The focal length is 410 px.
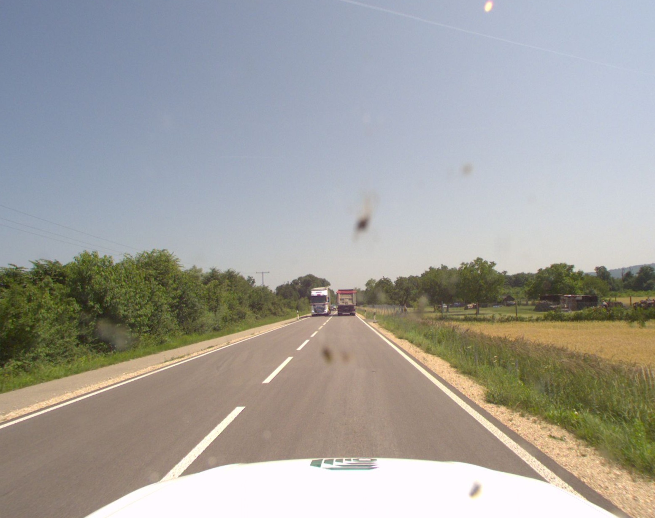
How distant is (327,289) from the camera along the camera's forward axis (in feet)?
210

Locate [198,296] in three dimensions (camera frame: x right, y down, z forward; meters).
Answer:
(-8.32, 2.48, 26.51)

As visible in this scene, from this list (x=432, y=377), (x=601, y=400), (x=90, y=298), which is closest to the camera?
(x=601, y=400)

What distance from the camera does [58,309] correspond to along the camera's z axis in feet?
41.4

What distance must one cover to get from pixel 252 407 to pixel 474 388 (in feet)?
13.7

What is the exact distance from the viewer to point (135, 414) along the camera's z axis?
238 inches

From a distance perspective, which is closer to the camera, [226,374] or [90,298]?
[226,374]

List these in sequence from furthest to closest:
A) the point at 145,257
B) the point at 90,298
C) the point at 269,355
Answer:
the point at 145,257
the point at 90,298
the point at 269,355

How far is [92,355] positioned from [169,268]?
1669cm

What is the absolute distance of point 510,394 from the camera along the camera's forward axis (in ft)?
20.2

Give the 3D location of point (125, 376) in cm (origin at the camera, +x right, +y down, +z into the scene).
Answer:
(-545, 315, 1096)

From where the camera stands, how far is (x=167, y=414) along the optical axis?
592cm

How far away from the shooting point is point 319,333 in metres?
21.7

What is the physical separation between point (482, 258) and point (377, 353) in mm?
55626

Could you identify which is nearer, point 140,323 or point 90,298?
point 90,298

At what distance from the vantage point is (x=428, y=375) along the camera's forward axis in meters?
8.33

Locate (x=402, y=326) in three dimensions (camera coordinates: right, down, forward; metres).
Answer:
(4.36, 3.89, 23.38)

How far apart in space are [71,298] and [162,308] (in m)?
7.18

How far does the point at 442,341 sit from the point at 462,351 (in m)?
4.91

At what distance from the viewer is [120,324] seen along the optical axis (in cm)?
1752

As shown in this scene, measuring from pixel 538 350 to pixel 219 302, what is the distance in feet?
86.9

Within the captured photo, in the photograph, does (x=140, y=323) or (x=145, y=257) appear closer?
(x=140, y=323)

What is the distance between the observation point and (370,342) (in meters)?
16.4
